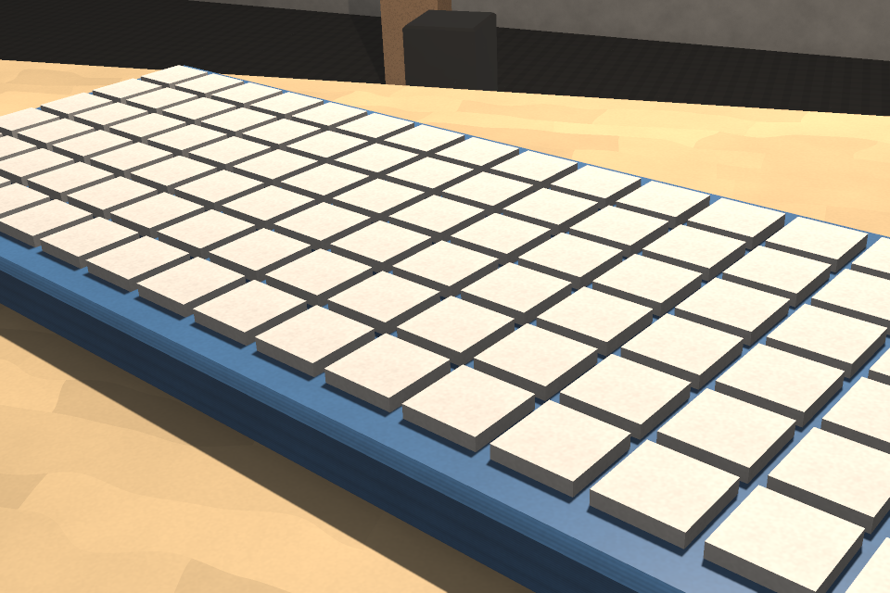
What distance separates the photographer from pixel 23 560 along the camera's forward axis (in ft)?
0.588

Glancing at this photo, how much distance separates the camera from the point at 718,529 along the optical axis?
0.503ft

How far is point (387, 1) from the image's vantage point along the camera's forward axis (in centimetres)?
235.2

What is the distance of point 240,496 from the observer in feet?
0.630

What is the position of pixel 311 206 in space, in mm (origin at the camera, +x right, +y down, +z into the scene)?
(-32, -22, 267)

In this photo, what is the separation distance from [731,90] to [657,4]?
0.453 m

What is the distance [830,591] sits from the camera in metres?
0.146

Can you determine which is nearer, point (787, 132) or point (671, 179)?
point (671, 179)

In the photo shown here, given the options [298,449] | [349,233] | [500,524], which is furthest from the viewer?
[349,233]

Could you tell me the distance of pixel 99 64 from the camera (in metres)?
2.767

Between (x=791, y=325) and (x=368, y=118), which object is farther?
(x=368, y=118)

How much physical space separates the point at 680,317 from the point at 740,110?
0.178 m

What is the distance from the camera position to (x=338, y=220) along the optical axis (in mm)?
256

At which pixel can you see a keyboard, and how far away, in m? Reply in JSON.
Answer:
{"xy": [475, 331], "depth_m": 0.206}

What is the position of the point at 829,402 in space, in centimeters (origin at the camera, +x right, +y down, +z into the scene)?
(6.5, 1.8, 18.6)

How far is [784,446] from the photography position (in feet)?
0.575

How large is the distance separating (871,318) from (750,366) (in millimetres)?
32

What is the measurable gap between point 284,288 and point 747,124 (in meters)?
0.190
